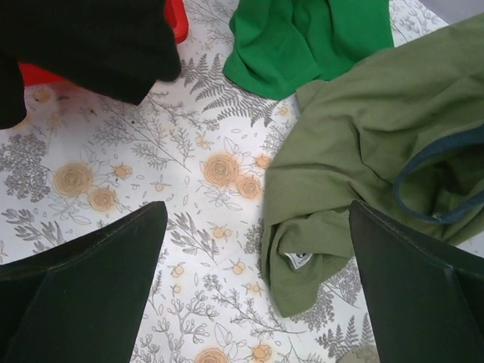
gripper approach offset of the red tray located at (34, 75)	245 mm
the red tray side-to-side offset from the gripper axis	265 mm to the left
